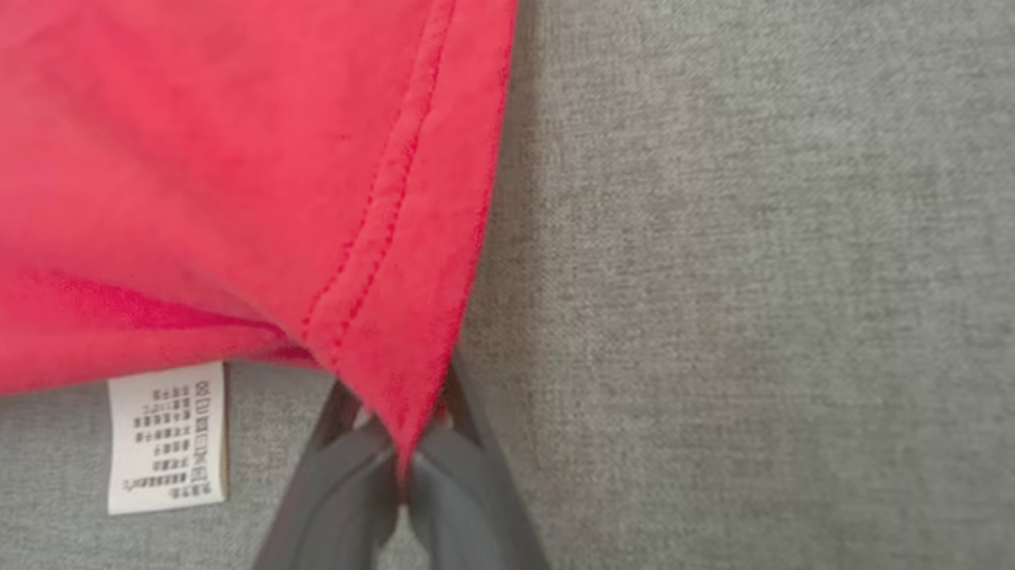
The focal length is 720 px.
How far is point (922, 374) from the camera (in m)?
0.088
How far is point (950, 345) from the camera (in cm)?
8.8
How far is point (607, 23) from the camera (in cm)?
13.5
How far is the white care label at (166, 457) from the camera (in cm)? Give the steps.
Actual span ≈ 2.7 cm
Opposite edges: (165, 371), (167, 509)
Apparent span = √((167 - 165)² + (509 - 371)²) = 138 px
Depth = focal length · actual span / apparent span = 720 · 2.7 / 138 = 14.1 cm
